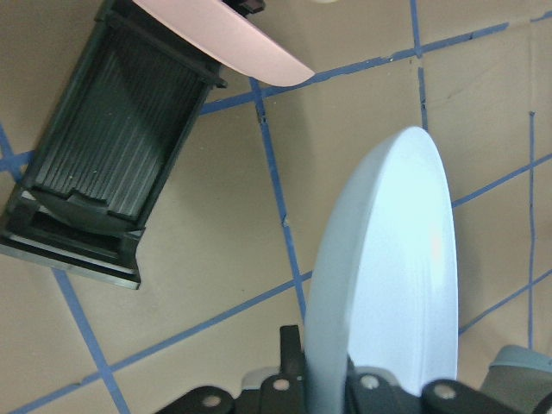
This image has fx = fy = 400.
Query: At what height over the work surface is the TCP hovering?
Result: 30.3 cm.
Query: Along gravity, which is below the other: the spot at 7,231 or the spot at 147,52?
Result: The spot at 147,52.
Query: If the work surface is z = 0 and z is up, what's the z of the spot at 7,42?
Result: 0.0 cm.
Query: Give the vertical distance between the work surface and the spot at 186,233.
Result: 0.0 cm.
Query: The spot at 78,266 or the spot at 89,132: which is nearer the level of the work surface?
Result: The spot at 89,132.
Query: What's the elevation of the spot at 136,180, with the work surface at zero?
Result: 2.1 cm.
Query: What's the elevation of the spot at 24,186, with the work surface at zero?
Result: 3.1 cm.
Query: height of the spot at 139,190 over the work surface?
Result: 2.1 cm.
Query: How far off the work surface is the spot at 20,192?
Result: 3.3 cm.
